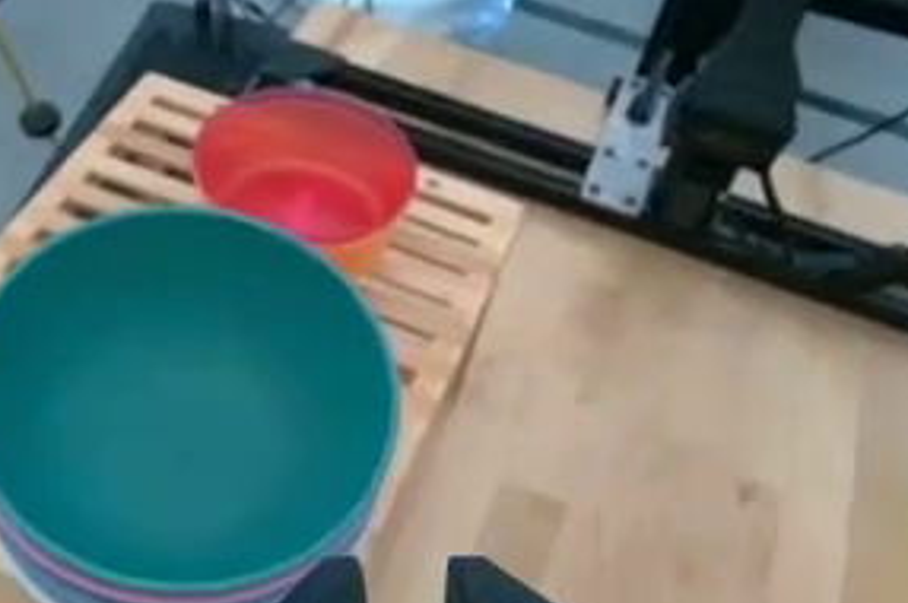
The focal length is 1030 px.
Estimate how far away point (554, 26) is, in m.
2.40
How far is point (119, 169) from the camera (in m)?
0.60
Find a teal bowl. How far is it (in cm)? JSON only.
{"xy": [176, 366], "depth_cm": 40.8}
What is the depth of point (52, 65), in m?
2.28
